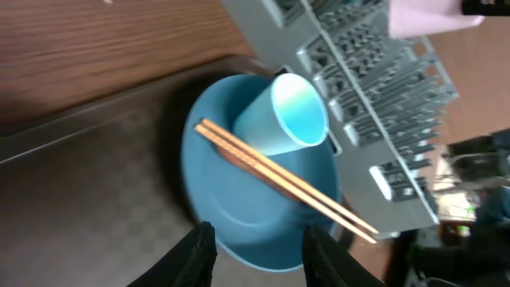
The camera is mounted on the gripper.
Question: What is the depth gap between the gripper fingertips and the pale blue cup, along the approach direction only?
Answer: 0.145 m

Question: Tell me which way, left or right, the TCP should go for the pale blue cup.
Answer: Right

